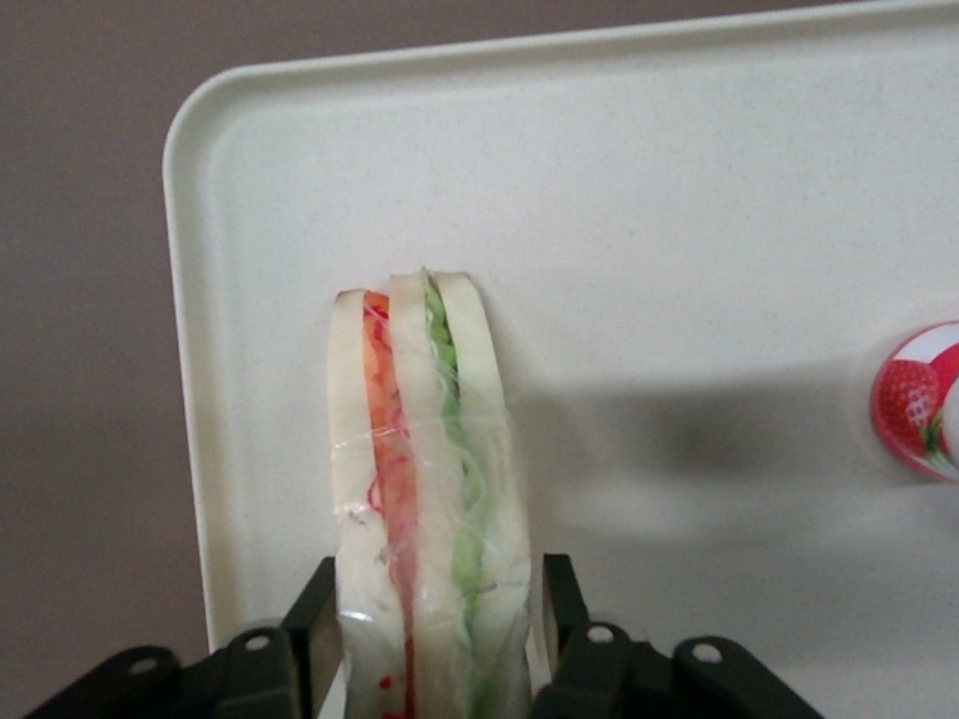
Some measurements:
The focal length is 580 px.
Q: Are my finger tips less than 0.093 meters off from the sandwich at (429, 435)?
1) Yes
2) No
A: 1
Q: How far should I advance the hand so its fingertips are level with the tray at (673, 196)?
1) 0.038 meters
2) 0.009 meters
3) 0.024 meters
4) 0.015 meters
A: 1
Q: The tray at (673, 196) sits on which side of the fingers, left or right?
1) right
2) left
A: 1
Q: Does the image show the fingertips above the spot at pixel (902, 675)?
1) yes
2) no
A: 1
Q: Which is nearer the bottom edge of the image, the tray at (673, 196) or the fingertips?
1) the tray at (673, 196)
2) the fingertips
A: 2
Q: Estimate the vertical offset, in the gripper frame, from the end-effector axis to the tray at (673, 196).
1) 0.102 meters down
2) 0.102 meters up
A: 2
